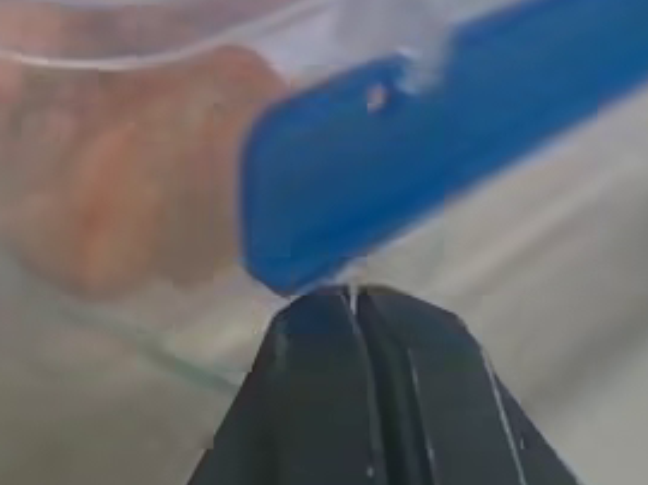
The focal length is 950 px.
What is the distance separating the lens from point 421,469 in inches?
2.55

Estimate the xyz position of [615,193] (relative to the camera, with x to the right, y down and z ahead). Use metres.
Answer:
(0.069, -0.012, 0.226)

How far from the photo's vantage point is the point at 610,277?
206 millimetres

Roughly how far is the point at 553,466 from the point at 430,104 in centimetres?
6.0

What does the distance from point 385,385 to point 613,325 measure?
5.30 inches

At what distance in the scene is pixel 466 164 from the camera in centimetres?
13.8

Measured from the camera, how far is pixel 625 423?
0.588 feet

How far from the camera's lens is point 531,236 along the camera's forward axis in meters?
0.211

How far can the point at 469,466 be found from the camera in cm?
6.5

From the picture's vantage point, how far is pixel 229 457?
2.81 inches

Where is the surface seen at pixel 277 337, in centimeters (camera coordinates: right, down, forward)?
(-0.4, 0.8, 8.1)

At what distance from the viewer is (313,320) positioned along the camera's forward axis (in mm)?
82

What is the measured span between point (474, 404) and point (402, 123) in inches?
2.04

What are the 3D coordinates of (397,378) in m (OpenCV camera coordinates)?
(0.006, 0.010, 0.073)

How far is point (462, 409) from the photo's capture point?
0.070m
